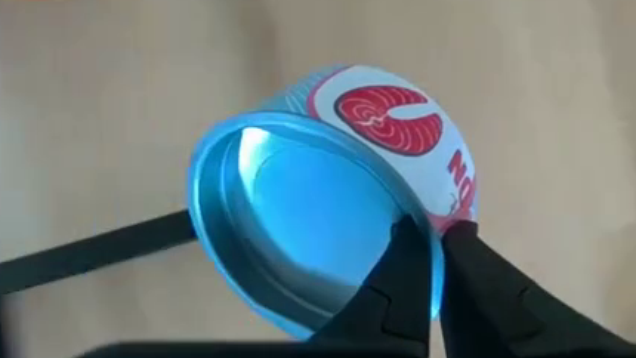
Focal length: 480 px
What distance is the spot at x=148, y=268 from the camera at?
37.0 cm
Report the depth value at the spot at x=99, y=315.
37.2 cm
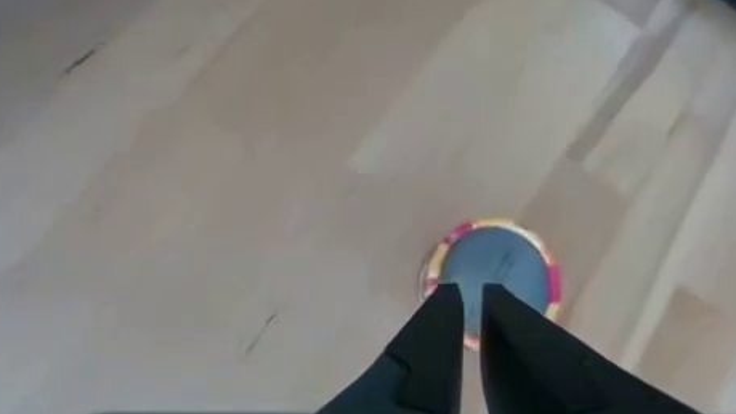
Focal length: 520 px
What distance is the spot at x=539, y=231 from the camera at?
27.6 cm
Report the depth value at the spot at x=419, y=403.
6.0 cm
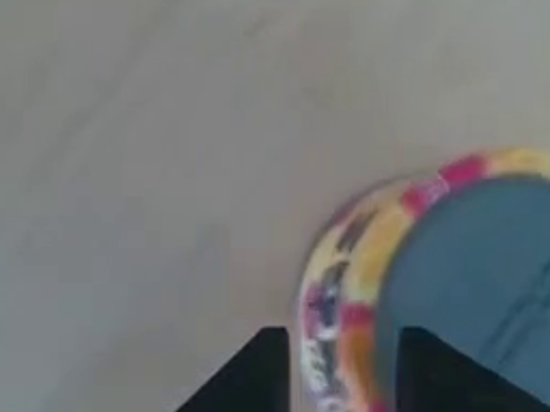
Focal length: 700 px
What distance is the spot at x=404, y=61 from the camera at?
15.2 cm
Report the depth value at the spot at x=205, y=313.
13.5 cm
